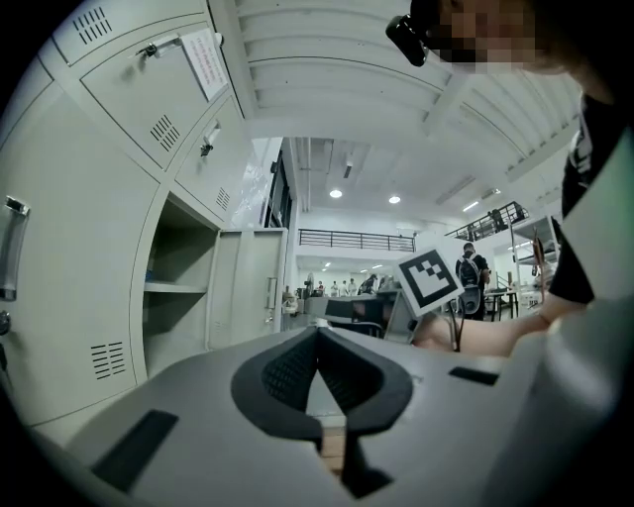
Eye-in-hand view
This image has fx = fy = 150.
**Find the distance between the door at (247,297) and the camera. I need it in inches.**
Roughly 16.4 in from the viewpoint.

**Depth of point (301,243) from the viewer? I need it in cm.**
Point (301,243) sits about 680.9 cm away.

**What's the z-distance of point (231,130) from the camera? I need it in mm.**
422 mm, roughly.

